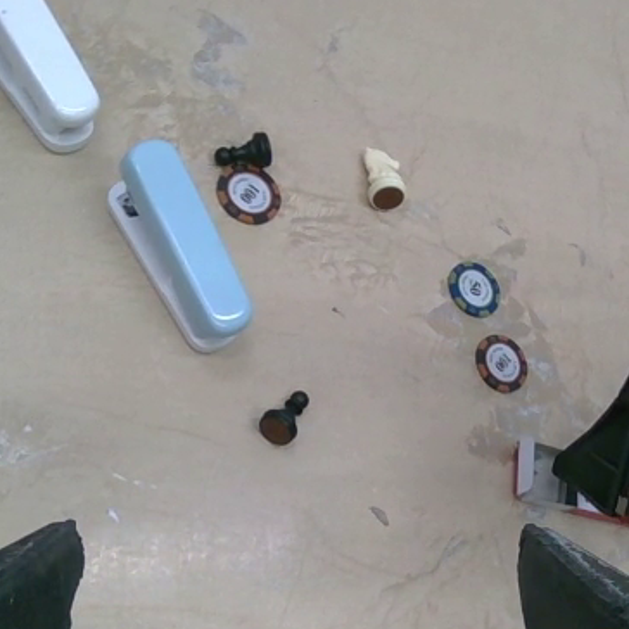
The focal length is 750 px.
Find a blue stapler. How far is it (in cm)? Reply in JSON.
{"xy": [180, 268], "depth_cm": 37.1}
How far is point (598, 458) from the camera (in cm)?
39.0
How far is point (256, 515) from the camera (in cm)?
39.4
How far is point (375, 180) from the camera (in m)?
0.472
